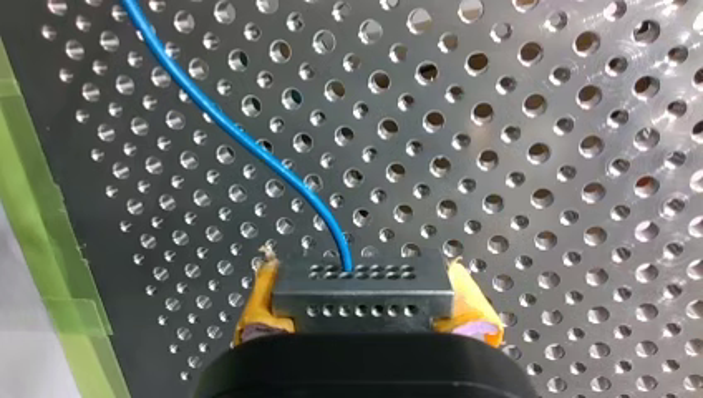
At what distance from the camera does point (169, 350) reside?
30.0cm

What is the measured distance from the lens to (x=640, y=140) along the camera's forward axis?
19.9 cm

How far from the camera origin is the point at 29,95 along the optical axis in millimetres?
250

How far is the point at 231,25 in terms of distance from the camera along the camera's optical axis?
8.45 inches

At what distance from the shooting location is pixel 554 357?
0.805ft

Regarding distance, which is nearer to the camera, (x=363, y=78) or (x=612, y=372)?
(x=363, y=78)

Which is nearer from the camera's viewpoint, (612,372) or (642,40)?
(642,40)

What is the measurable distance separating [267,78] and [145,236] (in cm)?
11.3

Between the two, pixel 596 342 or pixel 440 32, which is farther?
pixel 596 342

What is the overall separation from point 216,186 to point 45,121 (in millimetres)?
94

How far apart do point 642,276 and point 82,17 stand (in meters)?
0.28

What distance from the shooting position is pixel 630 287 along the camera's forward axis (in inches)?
8.75

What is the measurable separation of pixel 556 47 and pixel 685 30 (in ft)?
0.14

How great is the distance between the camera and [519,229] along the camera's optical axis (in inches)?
8.76

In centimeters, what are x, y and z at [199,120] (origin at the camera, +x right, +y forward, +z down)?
(-7.2, 23.5, -4.4)

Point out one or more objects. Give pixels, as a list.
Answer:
- blue cable [249, 141]
- dark connector [362, 291]

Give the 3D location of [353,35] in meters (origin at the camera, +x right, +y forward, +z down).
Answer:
(0.000, 0.205, -0.073)

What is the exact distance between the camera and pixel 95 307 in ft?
0.98
